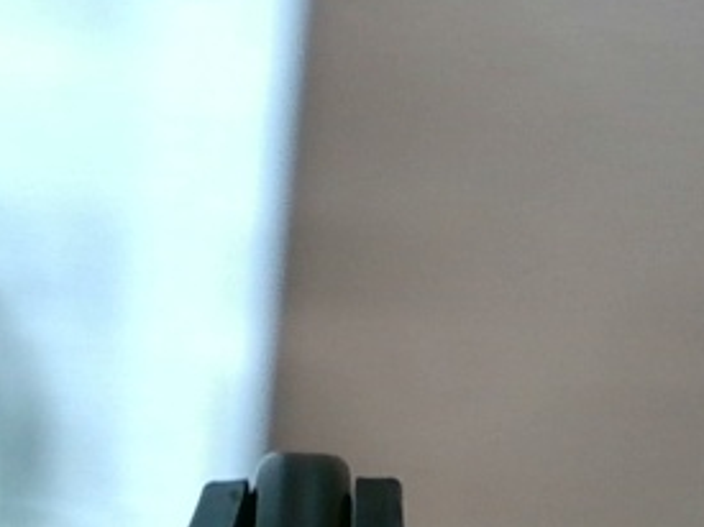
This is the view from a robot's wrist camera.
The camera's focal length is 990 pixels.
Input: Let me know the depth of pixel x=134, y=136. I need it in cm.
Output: 30.7
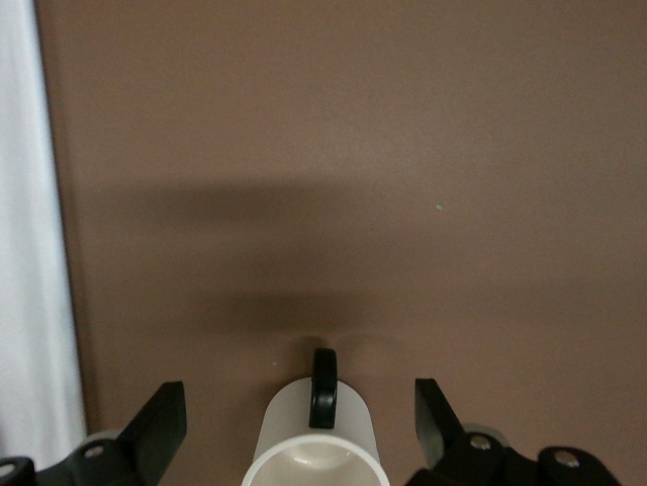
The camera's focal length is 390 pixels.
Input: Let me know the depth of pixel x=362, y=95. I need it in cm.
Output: 28.4
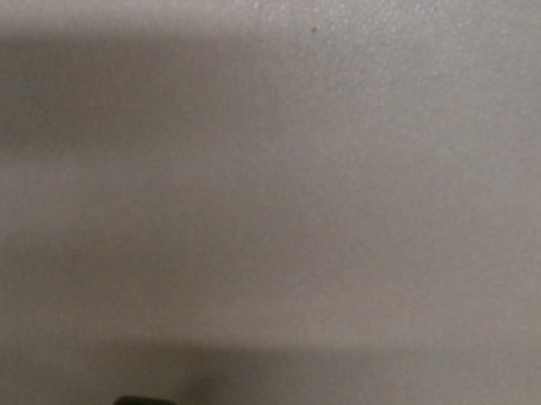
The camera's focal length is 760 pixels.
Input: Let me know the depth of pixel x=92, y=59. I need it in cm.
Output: 17.0
